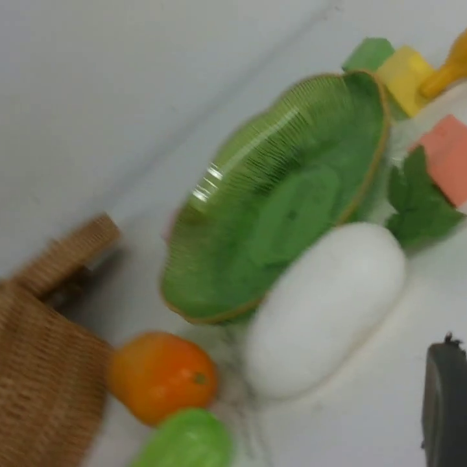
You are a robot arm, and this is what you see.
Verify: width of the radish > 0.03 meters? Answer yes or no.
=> Yes.
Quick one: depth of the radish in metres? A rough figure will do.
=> 0.34 meters.
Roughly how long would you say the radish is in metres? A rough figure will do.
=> 0.13 meters.
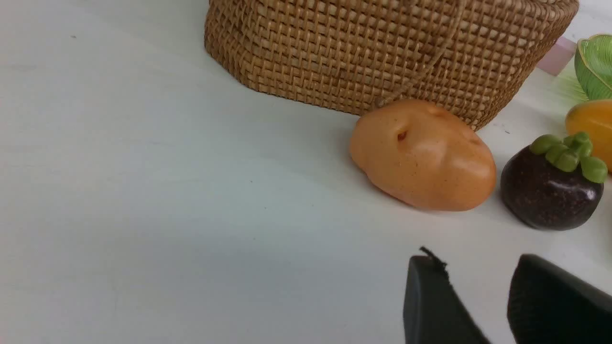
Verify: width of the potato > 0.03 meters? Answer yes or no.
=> Yes.
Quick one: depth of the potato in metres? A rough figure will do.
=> 0.25 meters.
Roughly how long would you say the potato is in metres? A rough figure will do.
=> 0.09 meters.
